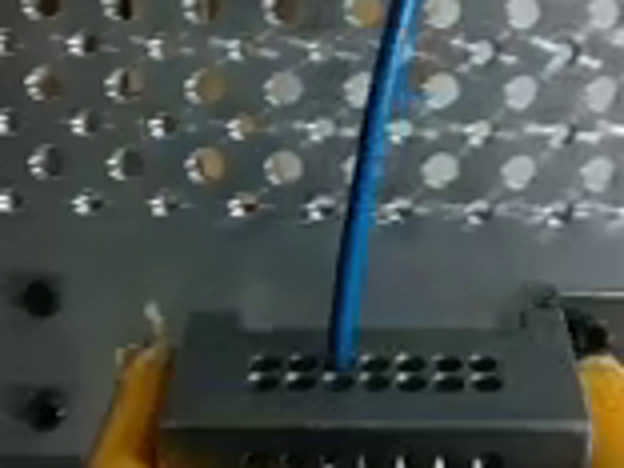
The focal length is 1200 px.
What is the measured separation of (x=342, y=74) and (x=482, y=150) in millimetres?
40

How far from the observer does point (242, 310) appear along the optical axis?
31.0cm

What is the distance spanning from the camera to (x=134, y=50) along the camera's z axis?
0.991 ft

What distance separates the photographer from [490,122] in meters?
0.300

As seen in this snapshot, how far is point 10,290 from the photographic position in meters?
0.313

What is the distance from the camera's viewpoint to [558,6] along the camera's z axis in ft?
0.961

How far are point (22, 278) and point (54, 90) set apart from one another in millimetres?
49

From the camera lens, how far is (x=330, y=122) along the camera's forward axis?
30.1 centimetres

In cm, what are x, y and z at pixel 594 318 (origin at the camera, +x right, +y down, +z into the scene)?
(7.0, 2.1, 29.8)

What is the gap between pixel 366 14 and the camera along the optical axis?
0.297 metres

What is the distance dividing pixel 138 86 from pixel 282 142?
39 millimetres

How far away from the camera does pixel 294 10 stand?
0.298 meters

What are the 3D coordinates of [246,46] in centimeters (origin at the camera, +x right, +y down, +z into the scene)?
(-1.6, -4.7, 30.0)

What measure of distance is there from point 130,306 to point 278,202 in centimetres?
4.7

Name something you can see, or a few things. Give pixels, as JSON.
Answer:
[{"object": "blue cable", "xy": [398, 50]}, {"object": "grey connector", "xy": [366, 414]}]
